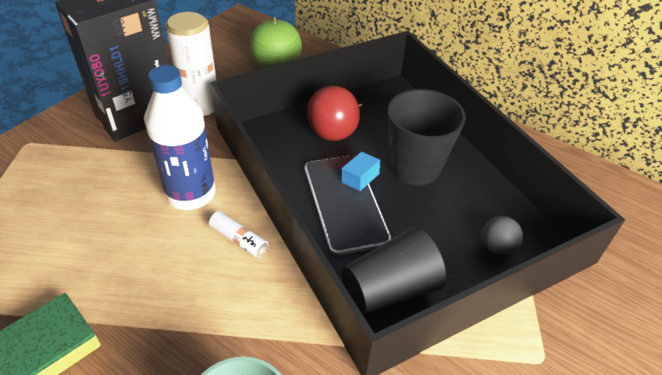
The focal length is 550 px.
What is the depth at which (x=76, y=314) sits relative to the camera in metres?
0.512

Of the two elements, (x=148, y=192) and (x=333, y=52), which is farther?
(x=333, y=52)

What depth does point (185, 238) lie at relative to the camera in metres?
0.610

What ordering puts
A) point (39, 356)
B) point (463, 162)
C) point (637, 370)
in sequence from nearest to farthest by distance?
point (39, 356) → point (637, 370) → point (463, 162)

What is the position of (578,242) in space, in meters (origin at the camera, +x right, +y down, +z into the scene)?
(0.242, 0.054, 0.532)

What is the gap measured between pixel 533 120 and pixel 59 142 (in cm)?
75.7

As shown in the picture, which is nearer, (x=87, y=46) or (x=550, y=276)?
(x=550, y=276)

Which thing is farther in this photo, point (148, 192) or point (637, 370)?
point (148, 192)

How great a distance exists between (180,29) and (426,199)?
36.3 centimetres

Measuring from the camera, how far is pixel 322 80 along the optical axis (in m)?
0.770

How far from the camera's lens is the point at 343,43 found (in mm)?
1125

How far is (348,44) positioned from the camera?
1.119 meters

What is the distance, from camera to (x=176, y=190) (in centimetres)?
61.6

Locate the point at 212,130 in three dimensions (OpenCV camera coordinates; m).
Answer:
(-0.160, -0.077, 0.740)

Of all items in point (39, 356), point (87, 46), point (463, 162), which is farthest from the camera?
point (463, 162)

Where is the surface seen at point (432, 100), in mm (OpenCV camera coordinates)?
(125, -107, 669)

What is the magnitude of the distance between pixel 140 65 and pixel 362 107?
11.92 inches

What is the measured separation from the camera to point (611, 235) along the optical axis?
567mm

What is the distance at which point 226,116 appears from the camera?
0.670 metres

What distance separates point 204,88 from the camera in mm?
725

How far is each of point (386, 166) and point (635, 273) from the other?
30.7cm

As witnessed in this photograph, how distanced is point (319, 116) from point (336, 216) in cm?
13.7

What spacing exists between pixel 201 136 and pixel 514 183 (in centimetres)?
38.3
